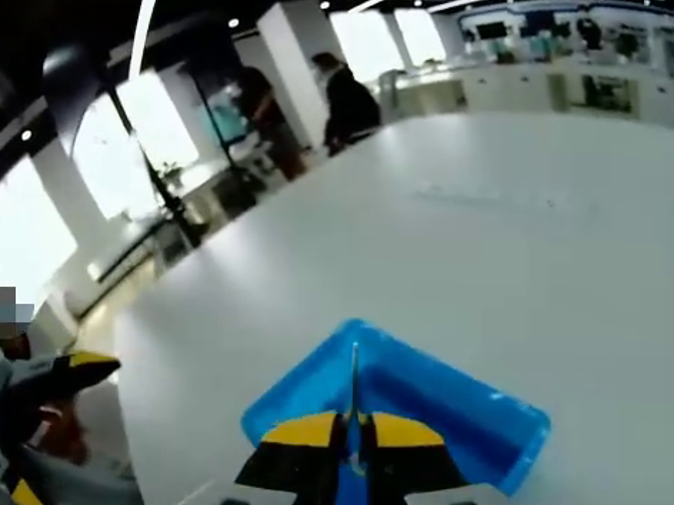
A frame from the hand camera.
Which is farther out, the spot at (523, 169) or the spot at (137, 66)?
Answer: spot at (137, 66)
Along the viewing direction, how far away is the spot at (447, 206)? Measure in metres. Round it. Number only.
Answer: 0.43
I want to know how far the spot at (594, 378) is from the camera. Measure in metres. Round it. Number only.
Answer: 0.15
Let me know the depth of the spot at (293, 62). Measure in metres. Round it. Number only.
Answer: 3.14
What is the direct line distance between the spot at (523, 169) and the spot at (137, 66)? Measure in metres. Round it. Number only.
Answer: 4.08
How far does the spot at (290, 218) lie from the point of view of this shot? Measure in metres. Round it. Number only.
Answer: 0.62
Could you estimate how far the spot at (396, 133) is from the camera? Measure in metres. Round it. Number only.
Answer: 0.92
